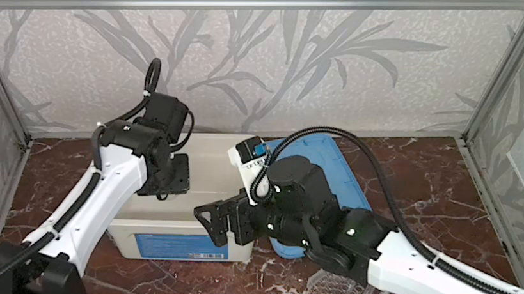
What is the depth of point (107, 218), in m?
0.577
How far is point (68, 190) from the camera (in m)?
1.134
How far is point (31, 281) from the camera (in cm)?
55.4
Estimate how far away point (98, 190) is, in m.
0.564
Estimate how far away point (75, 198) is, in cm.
55.3
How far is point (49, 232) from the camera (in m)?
0.507
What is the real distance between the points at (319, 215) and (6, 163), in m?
0.944
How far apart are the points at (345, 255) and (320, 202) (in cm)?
7.0
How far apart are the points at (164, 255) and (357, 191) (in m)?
0.480
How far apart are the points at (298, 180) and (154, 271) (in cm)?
52.9
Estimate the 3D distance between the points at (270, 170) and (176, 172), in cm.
25.6
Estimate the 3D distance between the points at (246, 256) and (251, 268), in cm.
3.2
